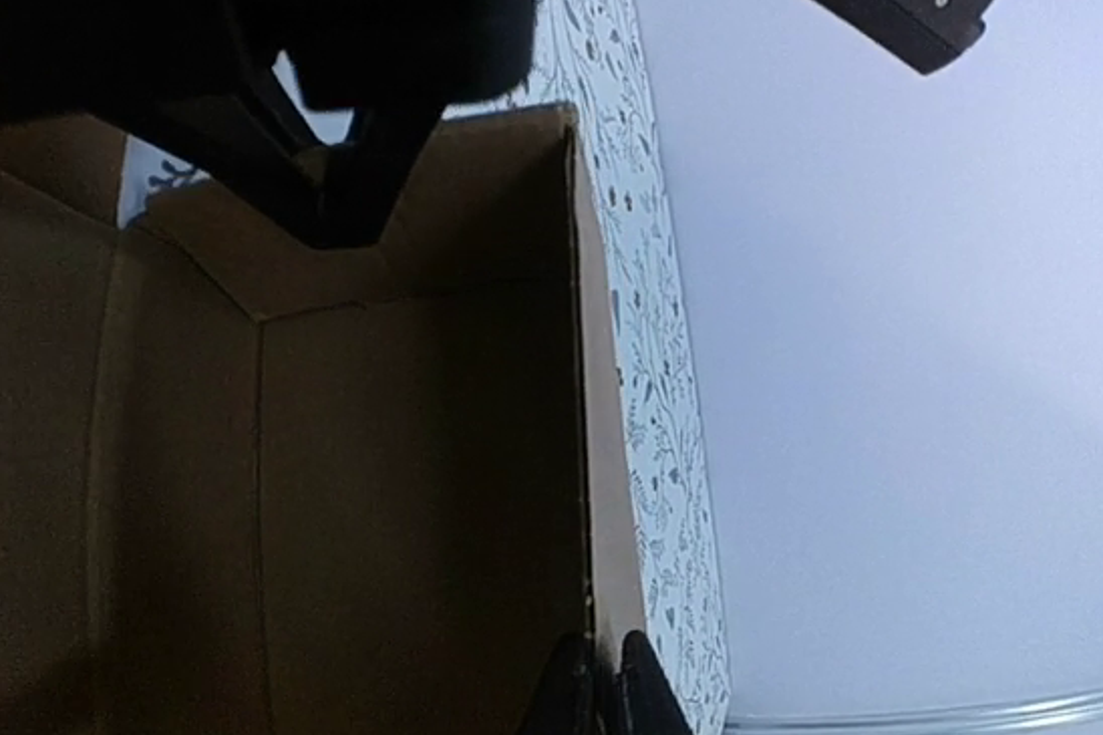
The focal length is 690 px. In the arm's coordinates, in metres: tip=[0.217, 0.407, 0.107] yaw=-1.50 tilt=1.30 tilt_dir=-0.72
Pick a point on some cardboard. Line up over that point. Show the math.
Cardboard: pixel (290, 504)
Where the gripper would land: (200, 597)
Error right in the picture ≈ 0.018 m
Error up in the picture ≈ 0.023 m
Picture right, in the arm's axes = (cos(yaw), sin(yaw)) = (cos(-1.50), sin(-1.50)) = (0.071, -0.997)
Picture up, in the arm's axes = (-sin(yaw), cos(yaw)) = (0.997, 0.071)
Move = error right · picture right + error up · picture up = 0.018 · (0.071, -0.997) + 0.023 · (0.997, 0.071) = (0.024, -0.016) m
Goal = tip + move = (0.217, 0.407) + (0.024, -0.016) = (0.241, 0.391) m
Distance to move = √(0.024² + (-0.016)²) = 0.029 m
Lined up before moving (within 0.02 m)? 0.029 ≥ 0.02, so no
